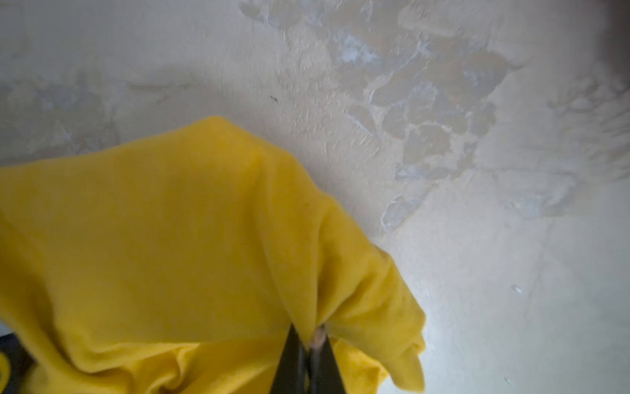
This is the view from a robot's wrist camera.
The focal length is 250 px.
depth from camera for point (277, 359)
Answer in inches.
Approximately 4.3 in
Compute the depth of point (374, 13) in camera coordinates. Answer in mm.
Approximately 141 mm
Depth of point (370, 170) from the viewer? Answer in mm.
Approximately 145 mm
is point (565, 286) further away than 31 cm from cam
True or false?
False
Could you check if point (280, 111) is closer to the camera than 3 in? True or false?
False
